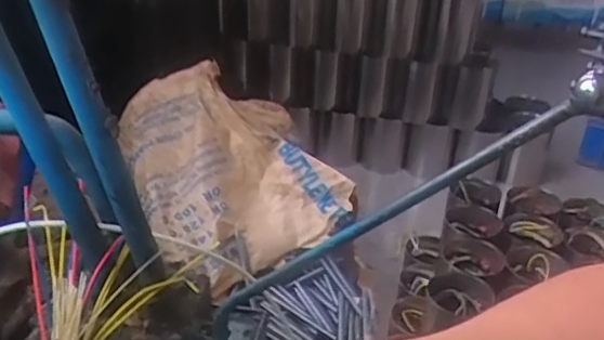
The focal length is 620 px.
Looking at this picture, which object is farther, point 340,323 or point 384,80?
point 384,80

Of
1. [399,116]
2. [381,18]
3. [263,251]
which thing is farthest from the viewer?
[399,116]

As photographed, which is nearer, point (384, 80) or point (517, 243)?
point (517, 243)

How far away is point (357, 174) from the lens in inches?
68.99

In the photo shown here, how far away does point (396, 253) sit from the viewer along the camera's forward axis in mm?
1265

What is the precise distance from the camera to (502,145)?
442 millimetres

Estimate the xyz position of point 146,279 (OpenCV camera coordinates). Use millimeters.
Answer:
(-155, 110, 620)

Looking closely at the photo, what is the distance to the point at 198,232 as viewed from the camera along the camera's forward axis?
1.018 metres

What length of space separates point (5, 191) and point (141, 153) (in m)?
0.408

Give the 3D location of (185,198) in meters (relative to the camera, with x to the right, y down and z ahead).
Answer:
(-0.195, 0.048, 1.045)

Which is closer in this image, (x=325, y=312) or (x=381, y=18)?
(x=325, y=312)

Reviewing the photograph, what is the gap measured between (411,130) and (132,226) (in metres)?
1.093

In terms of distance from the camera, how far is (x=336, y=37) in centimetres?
158.9

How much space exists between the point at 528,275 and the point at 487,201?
0.644ft

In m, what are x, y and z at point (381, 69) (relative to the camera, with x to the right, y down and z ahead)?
(0.208, -0.262, 1.625)

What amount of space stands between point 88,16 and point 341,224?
80.4cm

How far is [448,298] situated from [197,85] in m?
0.590

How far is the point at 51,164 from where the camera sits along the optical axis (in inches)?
22.38

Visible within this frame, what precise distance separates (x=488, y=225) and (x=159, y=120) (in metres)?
0.602

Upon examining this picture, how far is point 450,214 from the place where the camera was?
3.412 feet

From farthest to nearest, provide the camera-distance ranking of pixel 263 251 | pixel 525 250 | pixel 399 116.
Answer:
pixel 399 116, pixel 263 251, pixel 525 250

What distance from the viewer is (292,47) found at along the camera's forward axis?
1.628 m

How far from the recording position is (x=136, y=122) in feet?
3.736
